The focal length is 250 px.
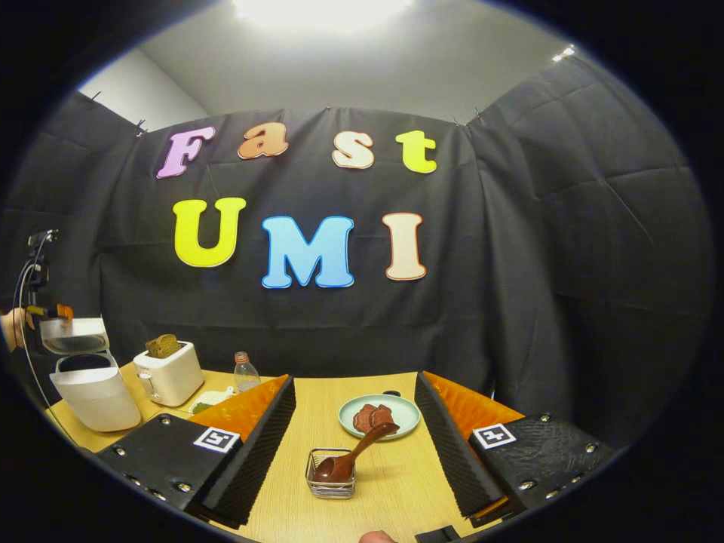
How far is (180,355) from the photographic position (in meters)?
0.496

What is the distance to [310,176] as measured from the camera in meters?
0.904

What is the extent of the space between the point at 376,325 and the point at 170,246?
921mm

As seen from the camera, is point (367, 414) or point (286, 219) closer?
point (367, 414)

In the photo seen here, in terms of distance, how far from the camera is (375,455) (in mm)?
351

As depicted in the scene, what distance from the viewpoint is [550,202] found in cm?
62.2

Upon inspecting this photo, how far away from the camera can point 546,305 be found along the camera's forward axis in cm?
62.7

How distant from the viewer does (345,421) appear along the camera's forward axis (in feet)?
1.562

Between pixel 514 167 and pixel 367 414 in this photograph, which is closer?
pixel 367 414

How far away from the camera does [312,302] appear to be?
0.859 metres

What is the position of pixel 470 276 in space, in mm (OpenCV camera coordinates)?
(432, 21, 896)

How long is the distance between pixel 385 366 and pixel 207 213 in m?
0.993

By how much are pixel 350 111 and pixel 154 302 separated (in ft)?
4.520

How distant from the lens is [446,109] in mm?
1259

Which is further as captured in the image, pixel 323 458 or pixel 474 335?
pixel 474 335

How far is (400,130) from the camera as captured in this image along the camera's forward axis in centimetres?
100.2

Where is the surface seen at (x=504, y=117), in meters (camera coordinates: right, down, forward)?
(0.690, -0.833, 0.767)

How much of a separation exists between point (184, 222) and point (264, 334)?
0.619 metres

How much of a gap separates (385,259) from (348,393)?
549 mm

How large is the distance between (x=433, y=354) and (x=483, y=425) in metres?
0.906

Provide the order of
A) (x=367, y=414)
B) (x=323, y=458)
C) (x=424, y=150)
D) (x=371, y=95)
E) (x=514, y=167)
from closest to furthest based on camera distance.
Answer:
(x=323, y=458) < (x=367, y=414) < (x=514, y=167) < (x=424, y=150) < (x=371, y=95)

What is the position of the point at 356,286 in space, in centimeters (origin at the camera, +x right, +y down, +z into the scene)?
(-2.0, 6.1, 88.6)

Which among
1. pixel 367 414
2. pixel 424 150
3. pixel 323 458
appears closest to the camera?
pixel 323 458
